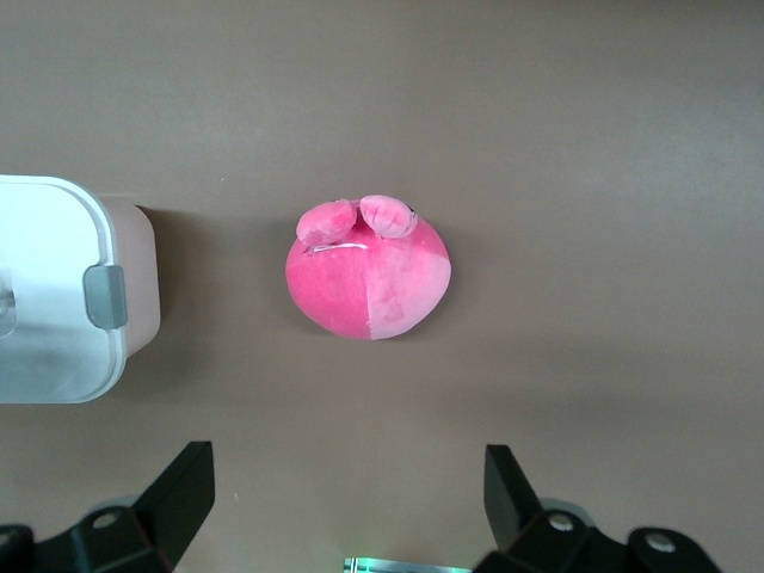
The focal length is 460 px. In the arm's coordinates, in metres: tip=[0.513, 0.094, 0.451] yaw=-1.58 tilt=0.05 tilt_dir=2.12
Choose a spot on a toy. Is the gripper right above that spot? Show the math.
Toy: at (368, 272)
Spot straight below the gripper: (384, 302)
Gap right in the image ≈ -0.015 m
Gap up in the image ≈ 0.032 m
Image right, in the arm's axes = (cos(yaw), sin(yaw)) = (cos(-1.58), sin(-1.58)) = (-0.009, -1.000)
Image up, in the arm's axes = (-sin(yaw), cos(yaw)) = (1.000, -0.009)
Move = gap right * image right + gap up * image up = -0.015 * (-0.009, -1.000) + 0.032 * (1.000, -0.009) = (0.032, 0.015) m
Target = tip + move = (0.513, 0.094) + (0.032, 0.015) = (0.545, 0.109) m
Distance to move = sqrt(0.032^2 + 0.015^2) = 0.035 m
Lined up (within 0.02 m)? 0.035 >= 0.02, so no
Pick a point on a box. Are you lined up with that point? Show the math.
Box: at (60, 239)
Spot straight below the gripper: (384, 302)
Gap right in the image ≈ -0.316 m
Gap up in the image ≈ 0.068 m
Image right, in the arm's axes = (cos(yaw), sin(yaw)) = (cos(-1.58), sin(-1.58)) = (-0.009, -1.000)
Image up, in the arm's axes = (-sin(yaw), cos(yaw)) = (1.000, -0.009)
Move = gap right * image right + gap up * image up = -0.316 * (-0.009, -1.000) + 0.068 * (1.000, -0.009) = (0.071, 0.315) m
Target = tip + move = (0.513, 0.094) + (0.071, 0.315) = (0.584, 0.409) m
Distance to move = sqrt(0.071^2 + 0.315^2) = 0.323 m
Lined up (within 0.02 m)? 0.323 >= 0.02, so no
